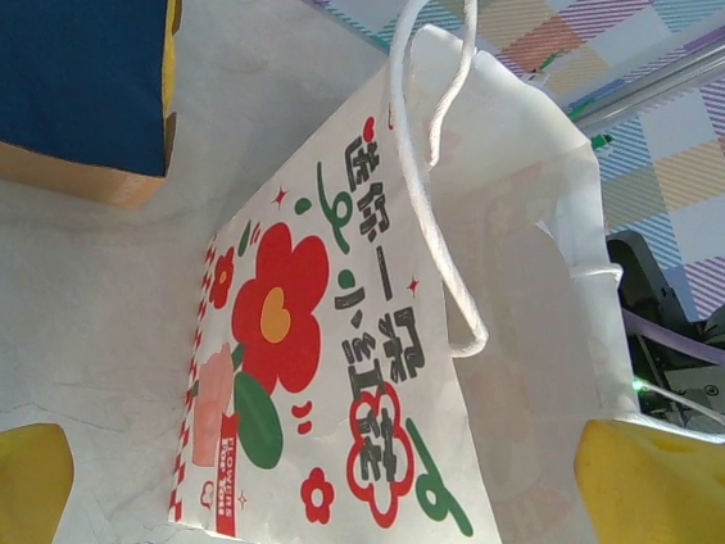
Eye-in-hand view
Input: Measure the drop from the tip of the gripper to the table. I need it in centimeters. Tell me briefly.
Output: The tips are 28 centimeters up.
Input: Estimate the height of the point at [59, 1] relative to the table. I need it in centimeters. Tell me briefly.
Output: Its height is 4 centimeters.
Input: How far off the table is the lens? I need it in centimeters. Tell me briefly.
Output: It's 36 centimeters up.
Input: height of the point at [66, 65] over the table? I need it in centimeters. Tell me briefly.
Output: Its height is 4 centimeters.
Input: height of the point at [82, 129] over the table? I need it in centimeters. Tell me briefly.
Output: Its height is 4 centimeters.
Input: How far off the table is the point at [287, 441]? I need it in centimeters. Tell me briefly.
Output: Its height is 15 centimeters.
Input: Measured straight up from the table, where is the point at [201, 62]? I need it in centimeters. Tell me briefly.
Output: It's 0 centimeters up.
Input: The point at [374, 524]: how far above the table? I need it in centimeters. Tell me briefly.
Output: Its height is 21 centimeters.
